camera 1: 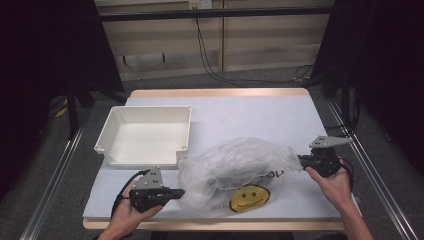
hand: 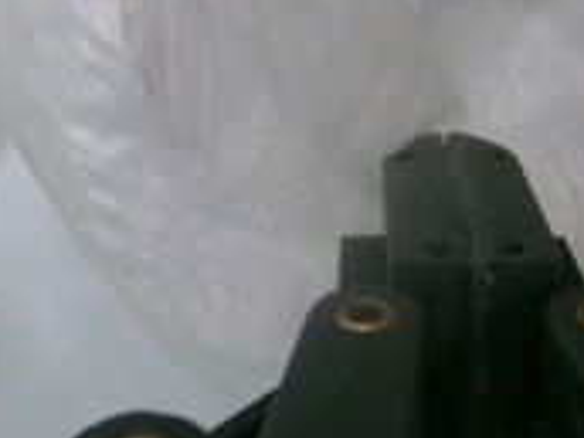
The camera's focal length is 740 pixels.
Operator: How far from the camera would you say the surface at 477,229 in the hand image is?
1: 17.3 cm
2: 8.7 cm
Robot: 2
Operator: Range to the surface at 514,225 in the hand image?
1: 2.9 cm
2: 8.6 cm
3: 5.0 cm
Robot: 2
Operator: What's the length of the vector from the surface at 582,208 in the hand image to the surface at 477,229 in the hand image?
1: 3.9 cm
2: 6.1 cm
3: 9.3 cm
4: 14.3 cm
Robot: 2
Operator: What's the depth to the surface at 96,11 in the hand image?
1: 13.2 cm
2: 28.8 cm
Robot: 1
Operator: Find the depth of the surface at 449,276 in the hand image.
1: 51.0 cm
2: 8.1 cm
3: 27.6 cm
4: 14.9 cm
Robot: 2
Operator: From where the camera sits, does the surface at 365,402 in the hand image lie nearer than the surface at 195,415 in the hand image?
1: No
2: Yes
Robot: 2
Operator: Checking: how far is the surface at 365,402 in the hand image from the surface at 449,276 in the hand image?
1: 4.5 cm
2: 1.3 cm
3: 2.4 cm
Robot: 3
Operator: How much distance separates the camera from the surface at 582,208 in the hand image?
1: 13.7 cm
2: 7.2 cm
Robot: 1
